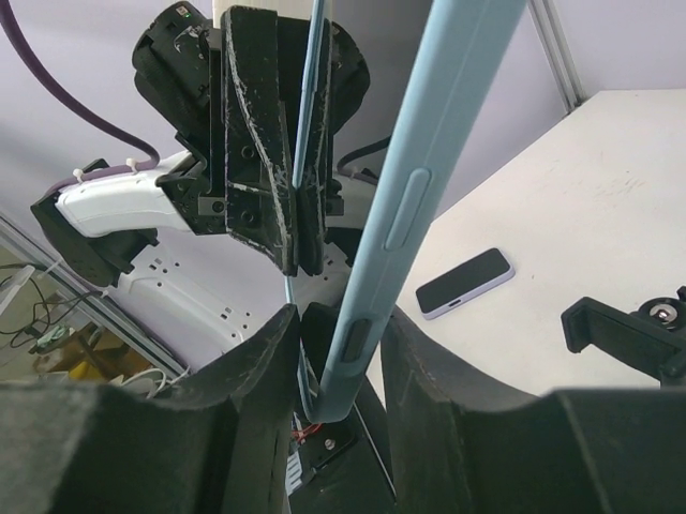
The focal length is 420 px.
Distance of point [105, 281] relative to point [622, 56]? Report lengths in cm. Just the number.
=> 91.1
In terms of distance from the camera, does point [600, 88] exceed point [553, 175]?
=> yes
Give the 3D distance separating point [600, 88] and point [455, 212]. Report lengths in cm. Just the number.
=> 39.4
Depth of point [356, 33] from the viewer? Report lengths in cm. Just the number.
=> 71.9
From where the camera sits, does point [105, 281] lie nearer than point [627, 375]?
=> no
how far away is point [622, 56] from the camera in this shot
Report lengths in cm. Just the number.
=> 74.7
